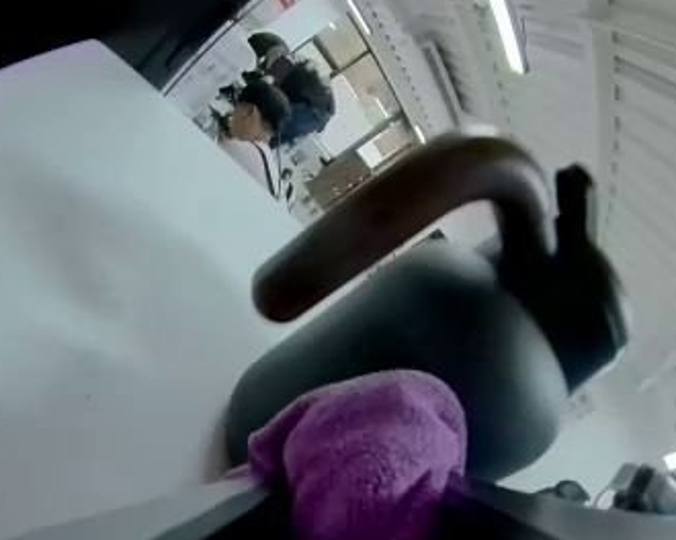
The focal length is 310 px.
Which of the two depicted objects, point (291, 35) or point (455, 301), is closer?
point (455, 301)

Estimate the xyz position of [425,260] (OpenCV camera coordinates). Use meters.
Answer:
(0.041, -0.005, 0.145)

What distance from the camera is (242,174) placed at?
47.3 cm

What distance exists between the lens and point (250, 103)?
1085 mm

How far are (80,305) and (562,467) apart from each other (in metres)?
5.007

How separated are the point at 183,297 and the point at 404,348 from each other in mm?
162

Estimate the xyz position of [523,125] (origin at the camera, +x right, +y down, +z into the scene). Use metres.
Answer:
(2.170, -1.781, 3.319)

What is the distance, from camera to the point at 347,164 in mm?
4164

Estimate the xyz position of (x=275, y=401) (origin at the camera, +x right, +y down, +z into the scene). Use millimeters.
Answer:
(-33, 68, 148)

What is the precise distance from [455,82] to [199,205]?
5065 millimetres

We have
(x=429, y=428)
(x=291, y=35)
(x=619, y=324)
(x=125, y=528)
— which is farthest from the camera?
(x=291, y=35)

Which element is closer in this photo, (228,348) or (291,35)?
(228,348)

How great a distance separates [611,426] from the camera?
3.045m

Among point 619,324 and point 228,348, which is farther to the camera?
point 228,348

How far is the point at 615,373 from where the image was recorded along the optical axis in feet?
11.108

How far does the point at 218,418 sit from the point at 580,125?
3486 millimetres

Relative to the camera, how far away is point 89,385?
114mm

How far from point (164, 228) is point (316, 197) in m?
4.150

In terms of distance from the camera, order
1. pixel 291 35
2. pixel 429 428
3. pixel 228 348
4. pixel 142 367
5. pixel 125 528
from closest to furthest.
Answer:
1. pixel 125 528
2. pixel 429 428
3. pixel 142 367
4. pixel 228 348
5. pixel 291 35

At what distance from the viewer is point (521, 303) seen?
0.125 meters

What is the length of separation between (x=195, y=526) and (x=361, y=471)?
4.2cm

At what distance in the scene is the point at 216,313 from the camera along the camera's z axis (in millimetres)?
231

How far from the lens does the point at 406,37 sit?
3.835 meters
